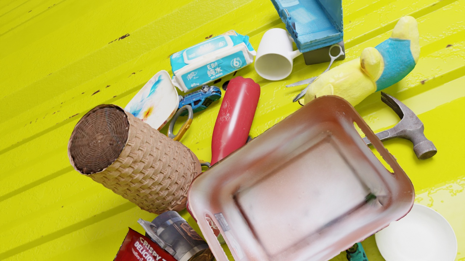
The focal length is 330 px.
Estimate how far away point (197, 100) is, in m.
0.74
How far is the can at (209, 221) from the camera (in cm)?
60.9
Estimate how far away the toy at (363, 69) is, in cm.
59.1
